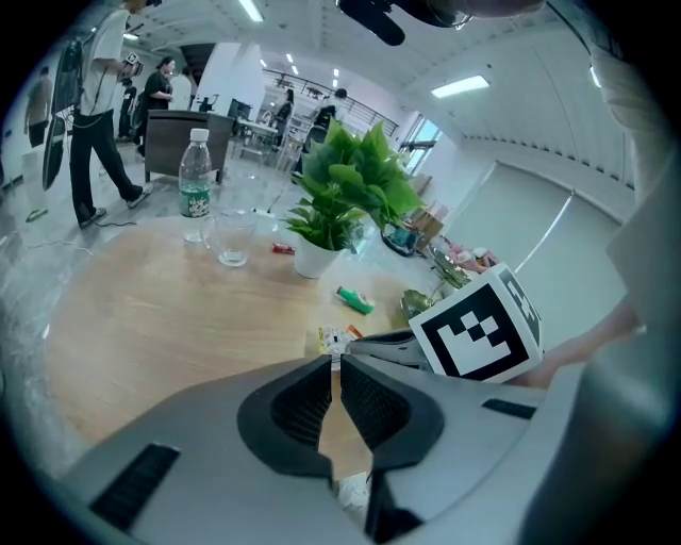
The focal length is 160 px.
Work out how far the surface at [347, 155] is from the camera's viewpoint. Roughly is fine.
approx. 212 mm
How far away from the viewer does the surface at [258, 317] sit? Roughly is fine.
approx. 254 mm
Straight-line distance, the surface at [359, 319] to the surface at [249, 306]? Roughly is fine.
approx. 230 mm
